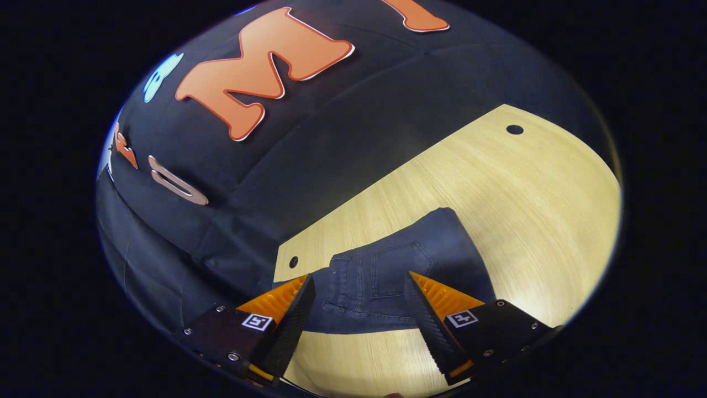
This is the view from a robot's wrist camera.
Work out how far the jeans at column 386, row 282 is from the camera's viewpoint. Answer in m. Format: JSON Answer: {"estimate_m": 0.279}
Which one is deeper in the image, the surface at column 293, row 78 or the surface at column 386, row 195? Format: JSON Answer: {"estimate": "surface at column 386, row 195"}
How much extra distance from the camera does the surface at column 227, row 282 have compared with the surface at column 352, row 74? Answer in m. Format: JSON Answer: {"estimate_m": 0.371}
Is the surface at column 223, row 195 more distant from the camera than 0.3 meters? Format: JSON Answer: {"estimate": true}
